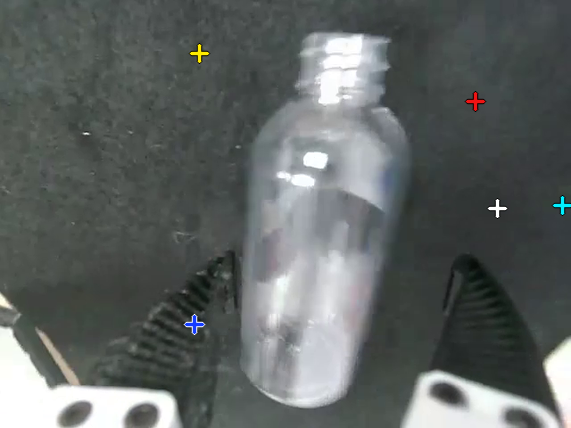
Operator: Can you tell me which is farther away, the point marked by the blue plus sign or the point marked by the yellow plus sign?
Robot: The point marked by the yellow plus sign.
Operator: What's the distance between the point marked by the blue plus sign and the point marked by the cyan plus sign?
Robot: 12.5 centimeters.
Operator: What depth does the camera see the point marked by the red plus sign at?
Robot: 12.2 centimeters.
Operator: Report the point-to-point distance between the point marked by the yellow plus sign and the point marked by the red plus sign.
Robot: 8.3 centimeters.
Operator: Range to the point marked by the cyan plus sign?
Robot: 13.6 centimeters.
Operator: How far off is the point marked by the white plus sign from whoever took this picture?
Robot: 13.8 centimeters.
